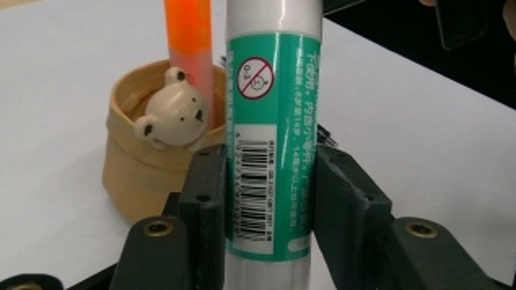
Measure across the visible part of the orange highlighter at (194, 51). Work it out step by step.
True size ≈ 2.2 cm
Edges: (170, 52), (211, 51)
Apparent size = √((211 - 170)² + (52 - 51)²) = 41 px
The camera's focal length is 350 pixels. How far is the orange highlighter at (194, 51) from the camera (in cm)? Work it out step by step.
Depth = focal length × true size / apparent size = 350 × 2.2 / 41 = 18.8 cm
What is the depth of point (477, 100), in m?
0.39
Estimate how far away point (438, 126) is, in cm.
34.8
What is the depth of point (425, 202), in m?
0.28
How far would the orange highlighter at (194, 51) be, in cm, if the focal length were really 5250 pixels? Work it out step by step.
Depth = focal length × true size / apparent size = 5250 × 2.2 / 41 = 281.7 cm
